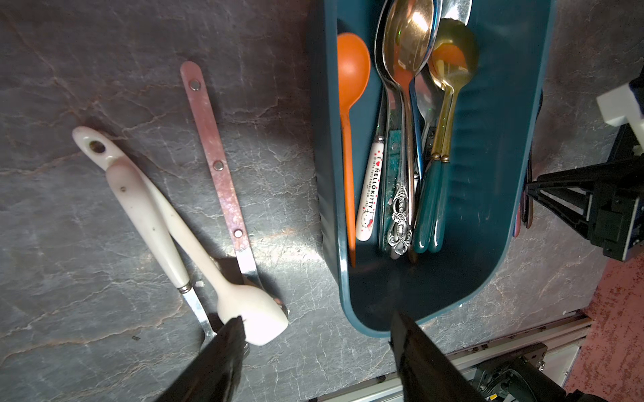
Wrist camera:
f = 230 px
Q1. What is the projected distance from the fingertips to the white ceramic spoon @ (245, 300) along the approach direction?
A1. about 52 millimetres

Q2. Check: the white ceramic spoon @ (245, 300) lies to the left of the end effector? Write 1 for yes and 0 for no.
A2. 1

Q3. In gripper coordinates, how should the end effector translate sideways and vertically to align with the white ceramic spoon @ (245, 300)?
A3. left: 53 millimetres, down: 46 millimetres

